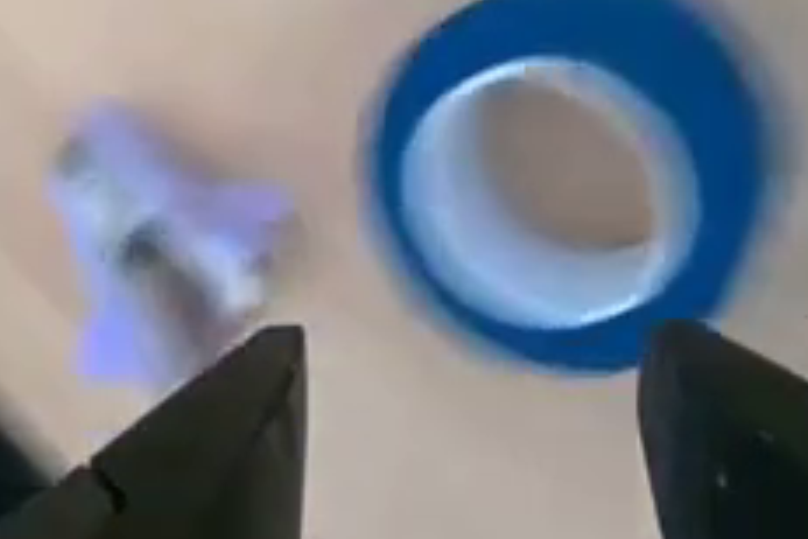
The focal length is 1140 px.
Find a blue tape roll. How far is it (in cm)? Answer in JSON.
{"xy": [592, 26], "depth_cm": 16.4}
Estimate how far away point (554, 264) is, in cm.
18.2
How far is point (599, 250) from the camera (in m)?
0.202
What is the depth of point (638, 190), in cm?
19.5
